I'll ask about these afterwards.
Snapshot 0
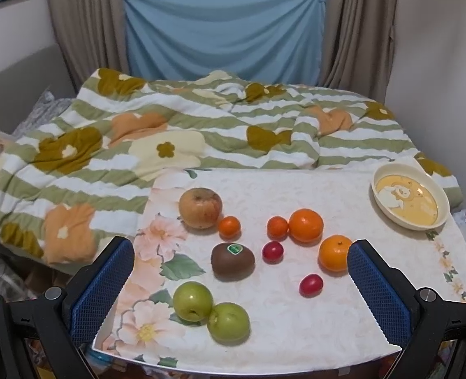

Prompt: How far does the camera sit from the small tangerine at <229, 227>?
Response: Approximately 15.8 inches

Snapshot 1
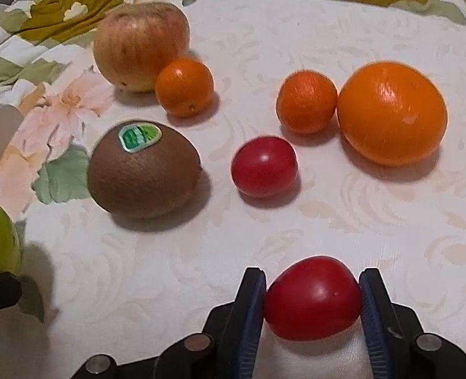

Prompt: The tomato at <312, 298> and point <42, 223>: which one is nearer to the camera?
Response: The tomato at <312, 298>

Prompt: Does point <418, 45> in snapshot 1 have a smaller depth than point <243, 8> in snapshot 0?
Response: Yes

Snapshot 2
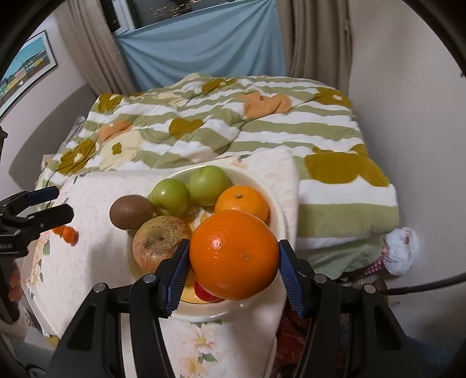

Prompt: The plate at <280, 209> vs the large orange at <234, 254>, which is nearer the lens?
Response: The large orange

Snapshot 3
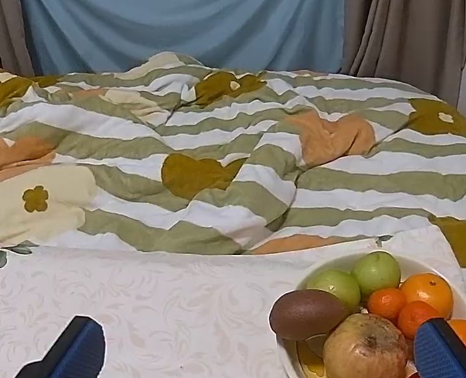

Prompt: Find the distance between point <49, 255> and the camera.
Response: Approximately 18.7 inches

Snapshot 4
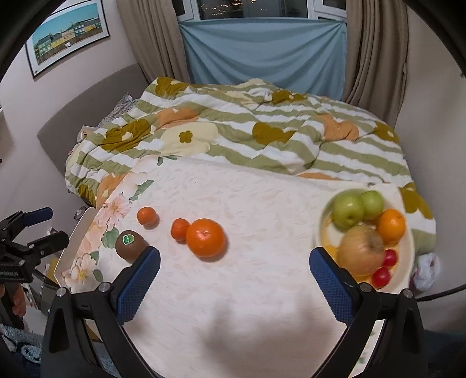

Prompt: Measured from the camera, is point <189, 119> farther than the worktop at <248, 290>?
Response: Yes

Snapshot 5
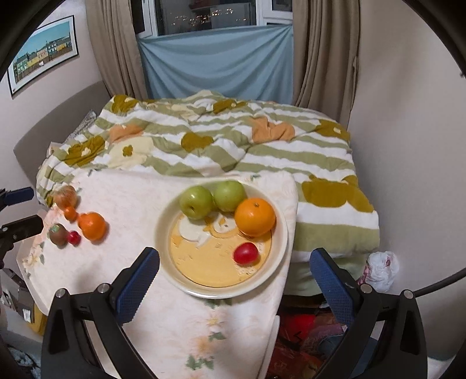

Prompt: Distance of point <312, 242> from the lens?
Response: Approximately 16.1 inches

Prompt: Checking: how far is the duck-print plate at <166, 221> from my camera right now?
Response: Approximately 10.9 inches

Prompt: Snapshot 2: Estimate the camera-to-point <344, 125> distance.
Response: Approximately 21.2 inches

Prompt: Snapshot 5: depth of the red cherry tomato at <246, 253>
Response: Approximately 9.1 inches

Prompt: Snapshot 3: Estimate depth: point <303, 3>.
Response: Approximately 55.1 inches

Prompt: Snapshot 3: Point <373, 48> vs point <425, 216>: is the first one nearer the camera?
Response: No

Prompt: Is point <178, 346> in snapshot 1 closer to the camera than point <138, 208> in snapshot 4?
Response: Yes

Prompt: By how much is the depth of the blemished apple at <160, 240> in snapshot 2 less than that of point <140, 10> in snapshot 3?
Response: 50.8 inches

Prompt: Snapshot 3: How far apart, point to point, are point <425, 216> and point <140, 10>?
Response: Approximately 51.1 inches

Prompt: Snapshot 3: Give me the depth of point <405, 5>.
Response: Approximately 47.6 inches

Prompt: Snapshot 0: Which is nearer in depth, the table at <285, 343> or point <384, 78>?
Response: The table at <285, 343>

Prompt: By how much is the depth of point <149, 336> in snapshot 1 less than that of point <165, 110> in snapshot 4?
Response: 27.7 inches

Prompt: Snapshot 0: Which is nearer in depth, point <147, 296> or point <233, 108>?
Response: Point <147, 296>

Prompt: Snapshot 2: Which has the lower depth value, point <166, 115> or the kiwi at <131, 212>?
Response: The kiwi at <131, 212>

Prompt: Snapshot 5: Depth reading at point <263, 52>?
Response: Approximately 39.0 inches

